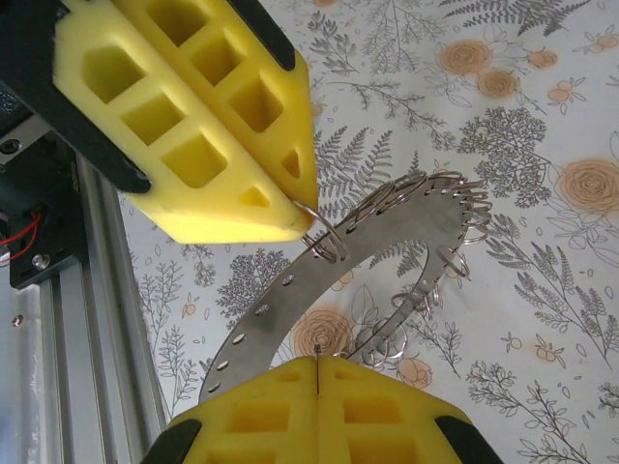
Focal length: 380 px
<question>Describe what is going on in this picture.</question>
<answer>Two yellow grippers with cut-out pockets are near a flat, curved metal piece with many thin wire rings threaded through holes along its edge. The tip of the upper gripper is at one of the rings. Everything is over a pale surface printed with flowers and ferns, with metal framing and some red wires at the left.</answer>
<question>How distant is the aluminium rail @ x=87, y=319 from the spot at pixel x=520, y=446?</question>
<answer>30.2 centimeters</answer>
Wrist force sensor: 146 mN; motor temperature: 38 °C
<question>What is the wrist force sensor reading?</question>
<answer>146 mN</answer>
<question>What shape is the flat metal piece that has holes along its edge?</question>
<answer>It is a curved, elongated loop, like a long U with a rounded end.</answer>
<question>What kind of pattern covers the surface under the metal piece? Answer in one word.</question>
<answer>Floral</answer>
